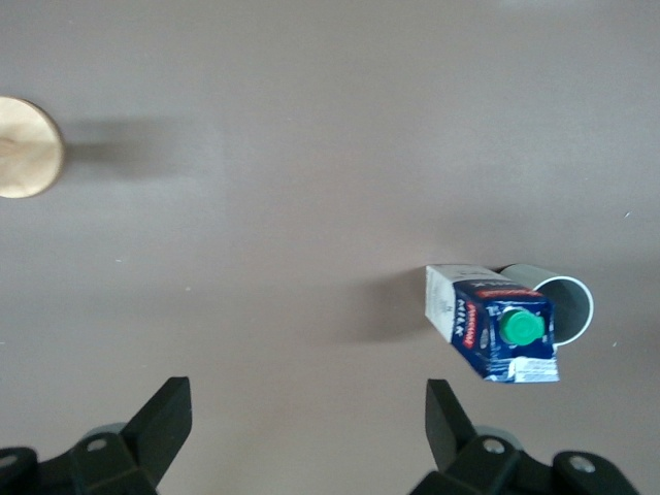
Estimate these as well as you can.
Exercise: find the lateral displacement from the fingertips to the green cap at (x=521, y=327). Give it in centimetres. right 17.5
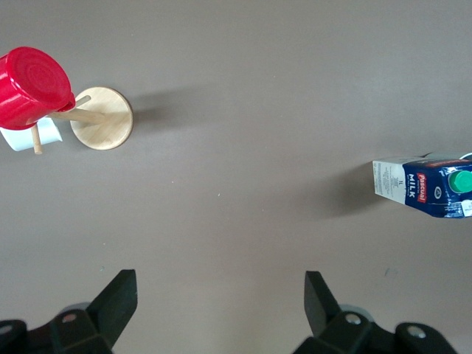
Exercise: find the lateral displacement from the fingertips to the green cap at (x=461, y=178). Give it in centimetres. right 31.9
